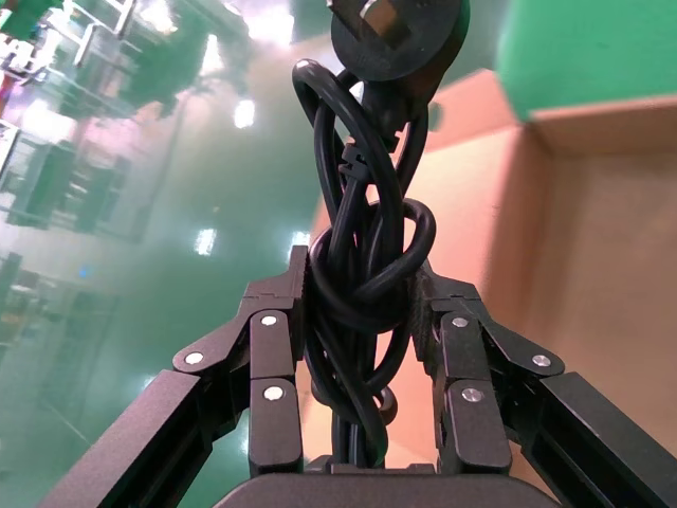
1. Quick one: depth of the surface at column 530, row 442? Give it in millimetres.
106 mm
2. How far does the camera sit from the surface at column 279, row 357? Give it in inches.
4.0 in
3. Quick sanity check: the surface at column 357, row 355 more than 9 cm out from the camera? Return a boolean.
True
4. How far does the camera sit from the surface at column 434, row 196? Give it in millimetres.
370 mm
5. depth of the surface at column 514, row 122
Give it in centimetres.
32.7 cm
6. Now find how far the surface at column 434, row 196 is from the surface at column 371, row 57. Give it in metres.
0.252 m
